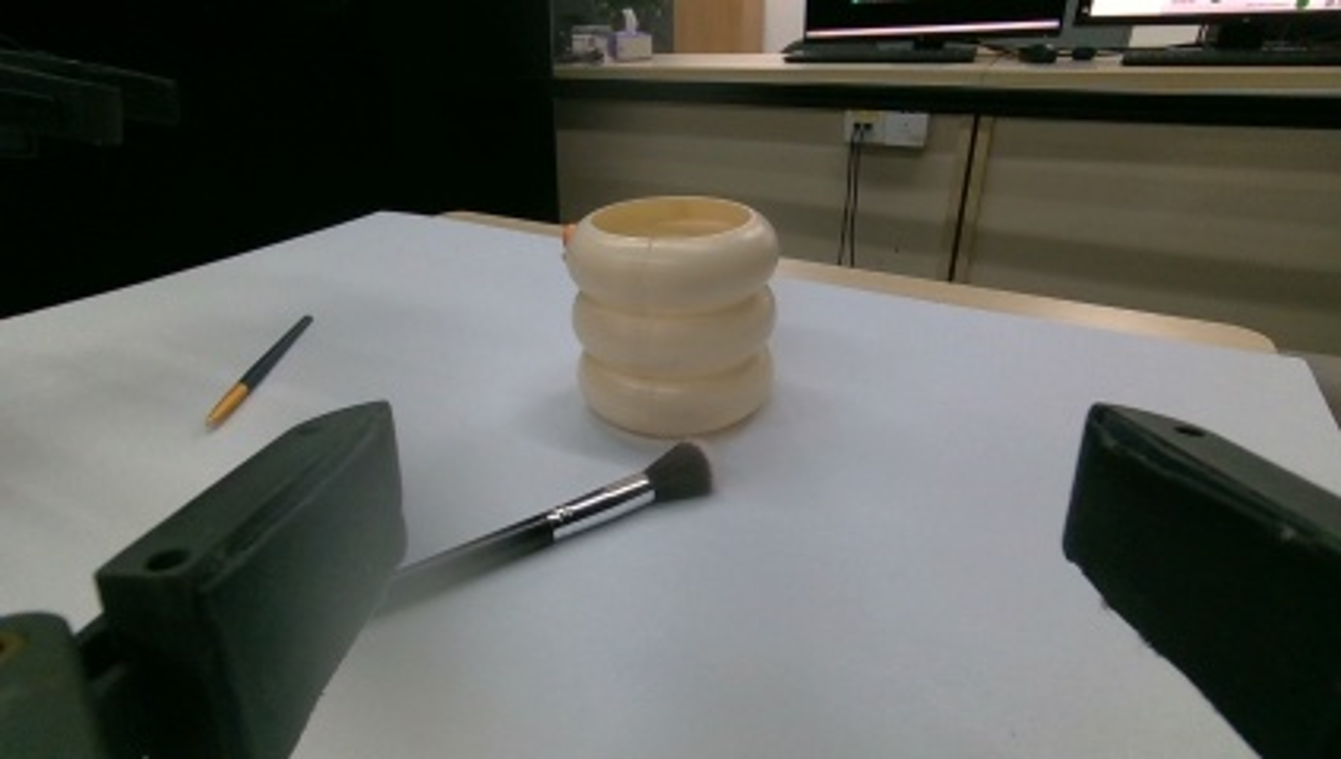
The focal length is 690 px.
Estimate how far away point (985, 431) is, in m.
0.336
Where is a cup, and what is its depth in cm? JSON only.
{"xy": [675, 317], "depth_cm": 30.7}
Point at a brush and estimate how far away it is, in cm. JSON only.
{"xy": [586, 510], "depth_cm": 27.7}
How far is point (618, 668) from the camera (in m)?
0.220
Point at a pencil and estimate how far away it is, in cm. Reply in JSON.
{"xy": [257, 368], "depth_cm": 41.0}
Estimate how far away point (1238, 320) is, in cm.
134.1
